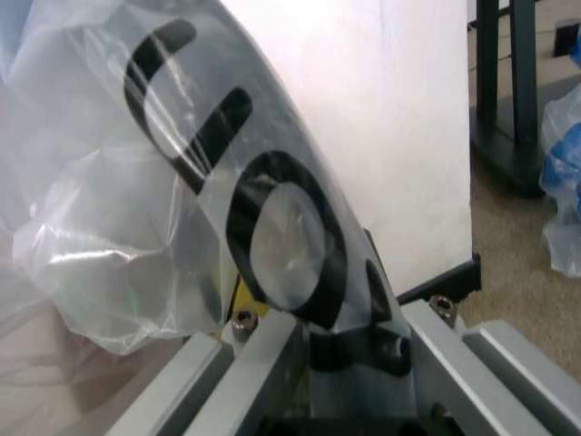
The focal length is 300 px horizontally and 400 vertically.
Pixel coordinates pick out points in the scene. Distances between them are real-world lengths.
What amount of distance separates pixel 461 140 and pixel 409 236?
0.135 metres

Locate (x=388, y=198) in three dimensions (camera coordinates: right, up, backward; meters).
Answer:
(0.155, 0.025, -0.452)

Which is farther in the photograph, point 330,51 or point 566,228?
point 566,228

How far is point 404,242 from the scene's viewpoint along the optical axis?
478 mm

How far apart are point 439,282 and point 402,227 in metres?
0.115

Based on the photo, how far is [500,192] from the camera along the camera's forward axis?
708 mm

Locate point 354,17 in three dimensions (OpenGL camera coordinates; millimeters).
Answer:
(87, 195, -376)

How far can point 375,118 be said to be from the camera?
0.416m

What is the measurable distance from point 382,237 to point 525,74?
22.50 inches

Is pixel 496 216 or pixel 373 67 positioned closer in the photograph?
pixel 373 67

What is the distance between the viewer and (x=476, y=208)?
2.291 ft

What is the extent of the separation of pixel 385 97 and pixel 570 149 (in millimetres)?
336

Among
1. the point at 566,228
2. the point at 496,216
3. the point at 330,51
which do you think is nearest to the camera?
the point at 330,51

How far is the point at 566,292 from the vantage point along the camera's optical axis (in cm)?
47.1

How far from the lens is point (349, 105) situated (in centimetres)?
40.4

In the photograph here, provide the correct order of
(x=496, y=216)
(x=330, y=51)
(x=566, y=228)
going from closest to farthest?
(x=330, y=51), (x=566, y=228), (x=496, y=216)

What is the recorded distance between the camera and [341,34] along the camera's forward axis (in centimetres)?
37.8

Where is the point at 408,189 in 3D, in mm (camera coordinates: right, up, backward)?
(187, 36, -454)

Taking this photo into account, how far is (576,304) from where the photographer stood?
451mm

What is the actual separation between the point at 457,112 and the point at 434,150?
0.052m

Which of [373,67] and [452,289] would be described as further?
[452,289]

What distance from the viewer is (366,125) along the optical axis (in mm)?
416

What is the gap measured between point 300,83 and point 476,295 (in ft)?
1.391
